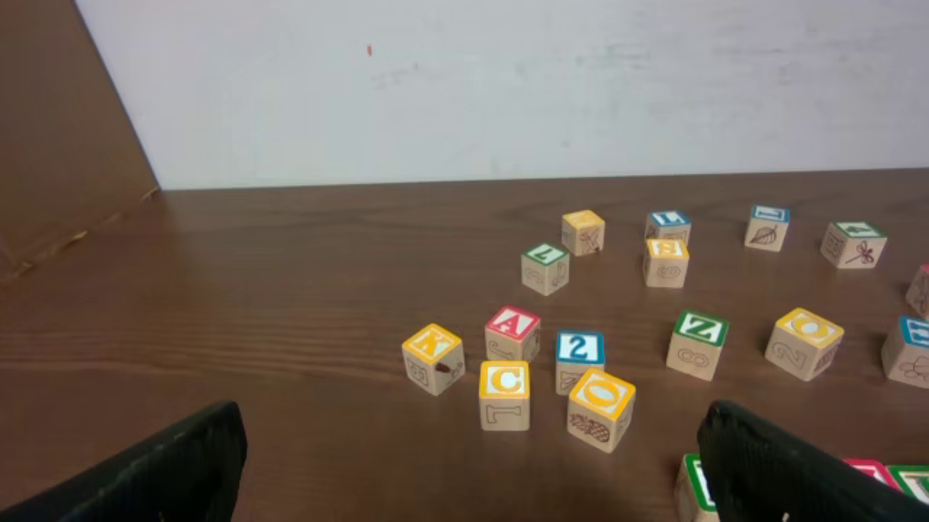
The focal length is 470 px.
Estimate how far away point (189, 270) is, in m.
0.482
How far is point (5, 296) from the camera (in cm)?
46.6
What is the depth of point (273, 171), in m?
0.652
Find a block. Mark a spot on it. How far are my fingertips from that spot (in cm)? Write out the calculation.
Where the fingertips would meet: at (463, 428), depth ≈ 9.5 cm
Block: at (804, 341), depth ≈ 29.1 cm
Ahead = object depth - fingertip depth = 29.1 - 9.5 = 19.6 cm
Right of the fingertips ≈ 21.1 cm
Down from the fingertips ≈ 1.6 cm
Distance = √(ahead² + right² + down²) = √(19.6² + 21.1² + 1.6²) = 28.8 cm
